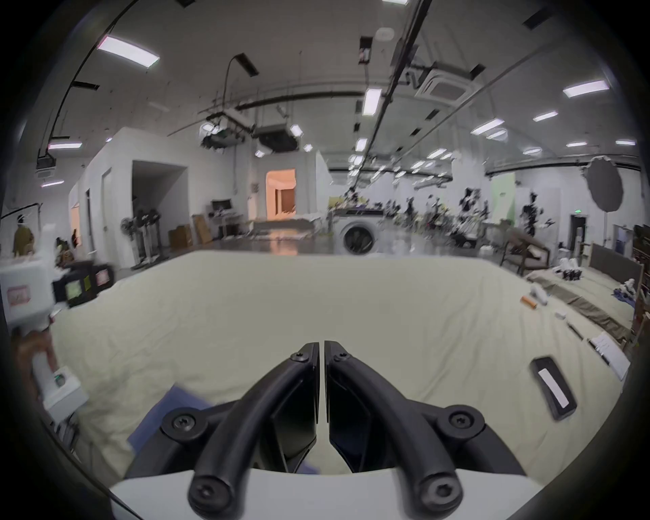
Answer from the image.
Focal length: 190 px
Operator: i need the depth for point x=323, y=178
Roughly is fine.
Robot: Approx. 7.5 metres.
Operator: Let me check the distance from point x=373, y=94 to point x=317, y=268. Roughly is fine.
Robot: Approx. 4.3 metres.
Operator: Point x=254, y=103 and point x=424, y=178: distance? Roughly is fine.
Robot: Approx. 7.4 metres.
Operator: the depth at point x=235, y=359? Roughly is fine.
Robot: Approx. 0.3 metres.
